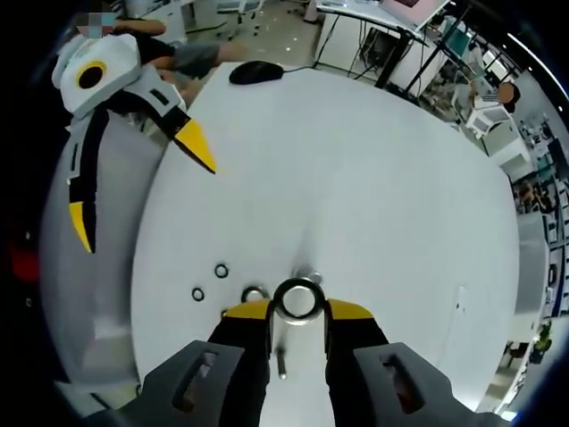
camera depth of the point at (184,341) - 19.1 cm.
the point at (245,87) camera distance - 30.8 cm.
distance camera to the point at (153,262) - 21.7 cm.
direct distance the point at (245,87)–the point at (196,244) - 29.9 cm.
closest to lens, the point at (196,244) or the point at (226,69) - The point at (196,244).
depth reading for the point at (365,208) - 25.6 cm.
